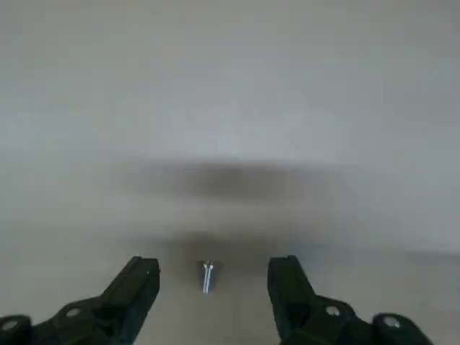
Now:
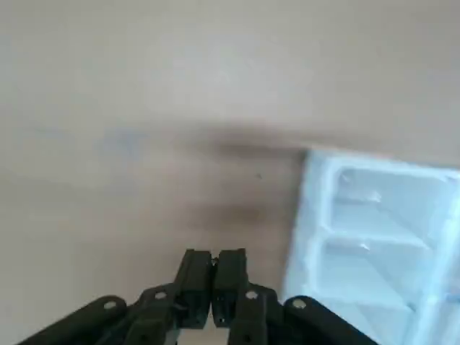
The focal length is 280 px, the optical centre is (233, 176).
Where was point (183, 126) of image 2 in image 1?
[373, 236]
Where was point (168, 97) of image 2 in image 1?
[357, 204]
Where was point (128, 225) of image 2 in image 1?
out of view
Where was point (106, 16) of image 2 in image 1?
[287, 116]
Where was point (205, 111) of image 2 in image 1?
[400, 218]
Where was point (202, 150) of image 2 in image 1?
[396, 263]
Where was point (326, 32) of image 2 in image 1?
out of view
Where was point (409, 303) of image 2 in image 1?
out of view
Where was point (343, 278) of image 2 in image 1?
out of view
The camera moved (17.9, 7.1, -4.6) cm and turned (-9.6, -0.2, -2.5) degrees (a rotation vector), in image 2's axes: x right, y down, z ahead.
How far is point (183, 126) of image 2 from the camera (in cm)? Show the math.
In image 1: (373, 236)
Lens distortion: small
Corrected for the turn = (373, 236) rotated by (9.6, 0.2, 2.5) degrees = (369, 194)
Parallax in x = 369 − 183 = 186 px
Pixels from centre = 369 − 233 = 136 px
Depth = (focal length × move right − pixels from centre × move ahead) / parallax = (280 × 17.9 − 136 × (-4.6)) / 186 = (5012 − (-625.6)) / 186 = 5637.6 / 186 = 30.3 cm
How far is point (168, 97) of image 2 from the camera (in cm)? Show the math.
In image 1: (357, 204)
Lens distortion: small
Corrected for the turn = (357, 204) rotated by (9.6, 0.2, 2.5) degrees = (357, 162)
Parallax in x = 357 − 168 = 189 px
Pixels from centre = 357 − 233 = 124 px
Depth = (focal length × move right − pixels from centre × move ahead) / parallax = (280 × 17.9 − 124 × (-4.6)) / 189 = (5012 − (-570.4)) / 189 = 5582.4 / 189 = 29.5 cm
